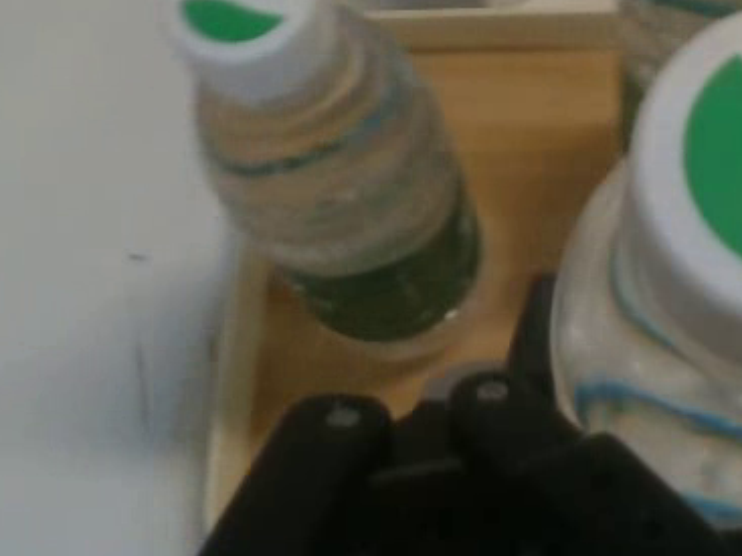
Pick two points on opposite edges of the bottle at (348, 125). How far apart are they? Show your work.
True span: about 5.6 cm
Edges: (228, 214), (415, 77)
Span in pixels = sqrt((415 - 228)^2 + (214 - 77)^2) = 232 px
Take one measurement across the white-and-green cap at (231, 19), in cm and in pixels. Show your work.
True span: about 3.3 cm
Edges: (172, 19), (336, 19)
Span in pixels = 336 - 172 = 164 px
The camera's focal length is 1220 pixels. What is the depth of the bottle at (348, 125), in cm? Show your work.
Distance from the camera = focal length * true span / span in pixels = 1220 * 5.6 / 232 = 29.4 cm
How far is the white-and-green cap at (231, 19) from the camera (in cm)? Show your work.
Distance from the camera = focal length * true span / span in pixels = 1220 * 3.3 / 164 = 24.5 cm
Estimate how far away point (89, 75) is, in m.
0.463
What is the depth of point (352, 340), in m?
0.373
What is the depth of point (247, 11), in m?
0.244
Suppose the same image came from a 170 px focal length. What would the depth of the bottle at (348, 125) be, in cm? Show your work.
Distance from the camera = focal length * true span / span in pixels = 170 * 5.6 / 232 = 4.1 cm
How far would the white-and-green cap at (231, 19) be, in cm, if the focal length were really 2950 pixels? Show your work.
Distance from the camera = focal length * true span / span in pixels = 2950 * 3.3 / 164 = 59.4 cm
